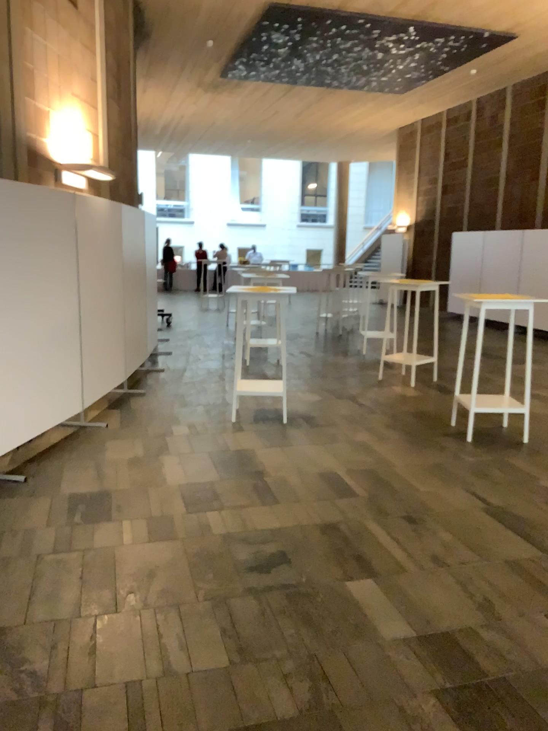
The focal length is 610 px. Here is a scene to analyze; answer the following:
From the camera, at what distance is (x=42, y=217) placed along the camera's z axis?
4.54 m

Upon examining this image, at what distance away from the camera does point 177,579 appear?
2.88 m

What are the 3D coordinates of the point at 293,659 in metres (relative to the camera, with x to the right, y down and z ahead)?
(0.07, 1.14, 2.35)

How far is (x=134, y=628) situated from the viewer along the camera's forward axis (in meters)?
2.52

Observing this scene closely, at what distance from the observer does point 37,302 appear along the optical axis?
14.7 feet

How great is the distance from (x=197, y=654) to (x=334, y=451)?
2.49 metres

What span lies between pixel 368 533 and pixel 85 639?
1.58 meters

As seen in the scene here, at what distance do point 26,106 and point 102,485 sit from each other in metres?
2.89

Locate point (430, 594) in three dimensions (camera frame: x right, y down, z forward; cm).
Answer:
(71, 105, 280)

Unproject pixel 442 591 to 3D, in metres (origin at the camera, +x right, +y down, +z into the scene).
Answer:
(0.77, 1.05, 2.83)

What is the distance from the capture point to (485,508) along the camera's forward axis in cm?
373

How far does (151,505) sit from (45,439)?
1.39 metres

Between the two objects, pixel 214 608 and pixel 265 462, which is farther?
pixel 265 462

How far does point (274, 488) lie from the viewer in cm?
398

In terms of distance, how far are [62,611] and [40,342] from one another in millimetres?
2407

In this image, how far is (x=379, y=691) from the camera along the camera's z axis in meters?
2.19

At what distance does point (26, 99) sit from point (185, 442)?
2.85m

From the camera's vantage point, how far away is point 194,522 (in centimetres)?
347

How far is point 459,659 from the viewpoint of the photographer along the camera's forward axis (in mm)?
2367
